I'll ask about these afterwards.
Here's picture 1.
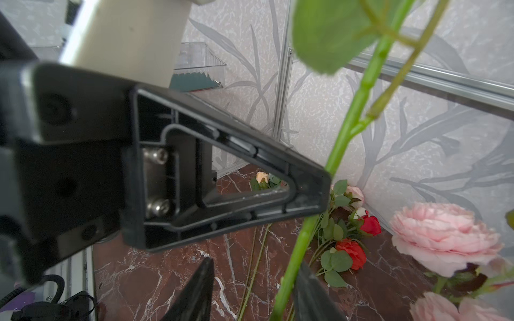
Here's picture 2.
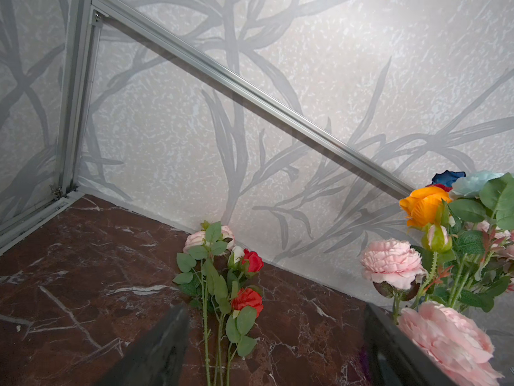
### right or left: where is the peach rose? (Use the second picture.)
right

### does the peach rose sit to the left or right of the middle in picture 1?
right

